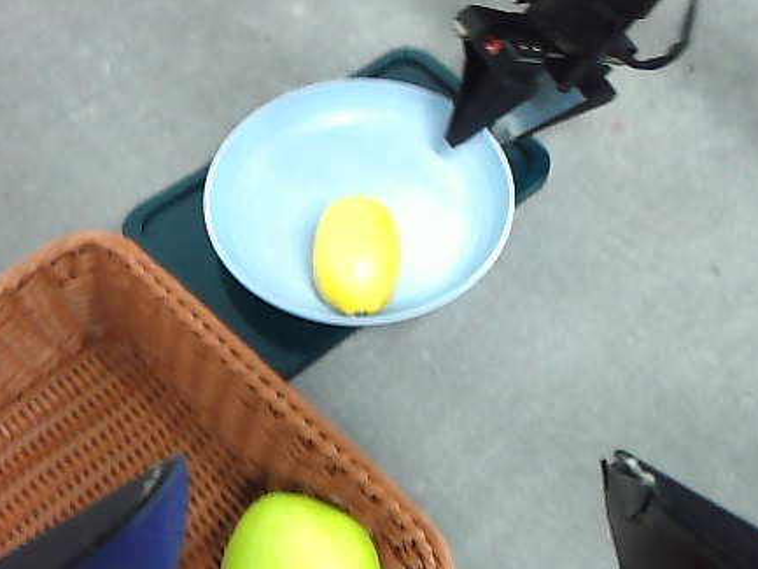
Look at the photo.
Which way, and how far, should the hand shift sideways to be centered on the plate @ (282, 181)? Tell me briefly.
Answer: 8.2 cm left, approximately.
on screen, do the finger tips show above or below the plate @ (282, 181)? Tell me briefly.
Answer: The finger tips appear below the plate @ (282, 181) in the photo.
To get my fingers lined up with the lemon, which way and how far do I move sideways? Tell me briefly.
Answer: 2.6 cm left, roughly.
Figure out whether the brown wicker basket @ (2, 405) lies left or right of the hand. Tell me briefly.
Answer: Left!
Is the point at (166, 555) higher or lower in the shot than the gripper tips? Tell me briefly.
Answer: The point at (166, 555) is lower in the shot.
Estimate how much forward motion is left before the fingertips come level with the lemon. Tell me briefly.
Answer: The lemon: 33.8 cm.
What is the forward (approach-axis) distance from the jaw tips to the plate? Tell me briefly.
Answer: Approximately 44.0 cm.
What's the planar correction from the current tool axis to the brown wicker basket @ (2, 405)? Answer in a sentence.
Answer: The gripper should go 23.0 cm left and 13.7 cm down.
